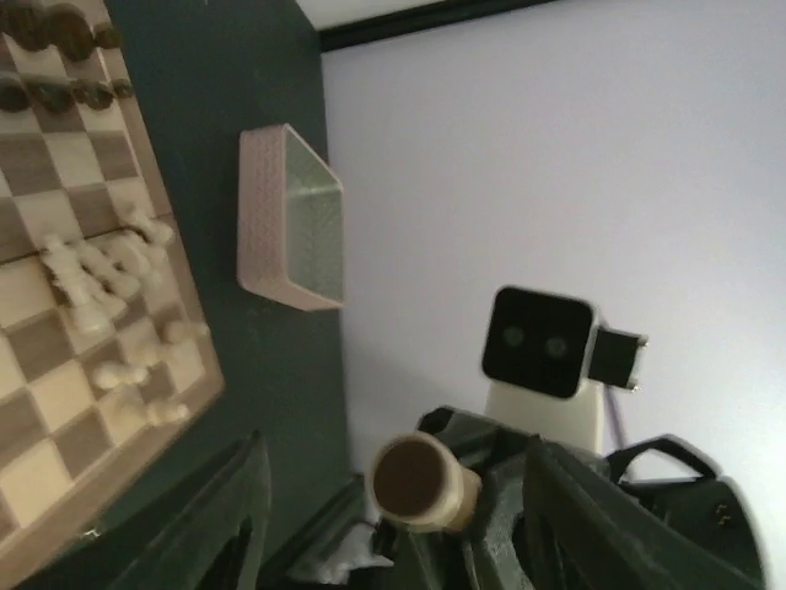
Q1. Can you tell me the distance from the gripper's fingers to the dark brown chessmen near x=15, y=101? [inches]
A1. Roughly 10.6 inches.

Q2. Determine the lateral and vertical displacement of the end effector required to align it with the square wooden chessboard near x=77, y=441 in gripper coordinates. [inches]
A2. 6.9 inches to the left, 4.4 inches down.

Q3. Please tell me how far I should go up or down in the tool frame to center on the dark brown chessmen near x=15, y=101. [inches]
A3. 2.3 inches up.

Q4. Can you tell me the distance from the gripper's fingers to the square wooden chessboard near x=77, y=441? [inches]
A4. Roughly 9.6 inches.

